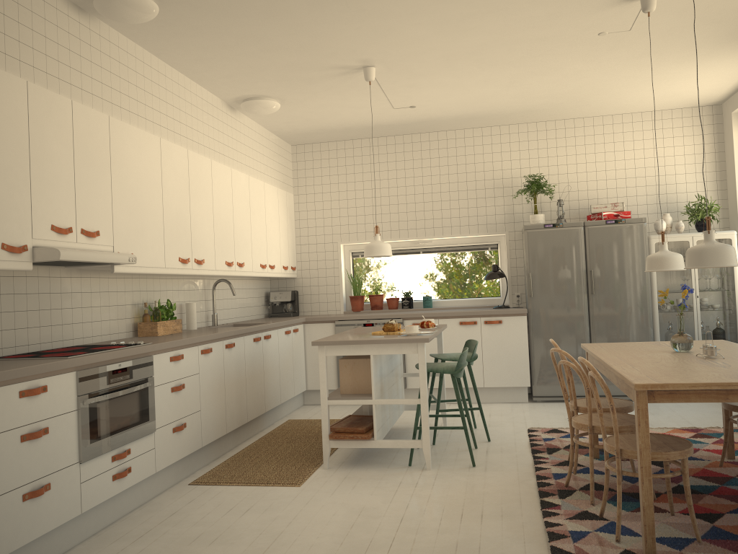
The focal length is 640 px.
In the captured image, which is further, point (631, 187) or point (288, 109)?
point (631, 187)

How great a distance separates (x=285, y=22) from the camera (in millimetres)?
4031

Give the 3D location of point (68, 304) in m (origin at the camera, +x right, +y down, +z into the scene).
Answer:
(-1.85, 0.20, 3.95)

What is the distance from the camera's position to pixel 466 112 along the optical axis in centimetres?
634

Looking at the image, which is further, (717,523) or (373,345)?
(373,345)

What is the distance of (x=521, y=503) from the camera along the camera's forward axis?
3.46 m

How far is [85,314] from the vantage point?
409 centimetres

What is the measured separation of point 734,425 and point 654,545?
9.45 feet

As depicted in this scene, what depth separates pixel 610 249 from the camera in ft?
20.2

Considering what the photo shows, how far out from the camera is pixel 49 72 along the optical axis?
3.40 metres

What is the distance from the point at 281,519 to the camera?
3.39m

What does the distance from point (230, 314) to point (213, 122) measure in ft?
6.27

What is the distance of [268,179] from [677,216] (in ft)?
13.8

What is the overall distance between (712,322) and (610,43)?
295cm

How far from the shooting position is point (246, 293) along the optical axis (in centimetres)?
670

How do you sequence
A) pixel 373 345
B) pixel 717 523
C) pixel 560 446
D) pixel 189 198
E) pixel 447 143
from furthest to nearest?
pixel 447 143
pixel 189 198
pixel 560 446
pixel 373 345
pixel 717 523

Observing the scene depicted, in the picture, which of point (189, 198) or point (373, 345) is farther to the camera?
point (189, 198)

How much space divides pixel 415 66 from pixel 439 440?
2902 millimetres

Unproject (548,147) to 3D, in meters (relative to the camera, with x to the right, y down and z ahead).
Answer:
(1.92, -1.33, 6.81)

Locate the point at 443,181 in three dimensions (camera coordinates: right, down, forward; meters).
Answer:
(0.82, -1.00, 7.03)

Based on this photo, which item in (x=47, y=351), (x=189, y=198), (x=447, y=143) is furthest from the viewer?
(x=447, y=143)

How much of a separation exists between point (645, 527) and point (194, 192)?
377 cm

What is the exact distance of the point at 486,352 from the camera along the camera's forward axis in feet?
20.9
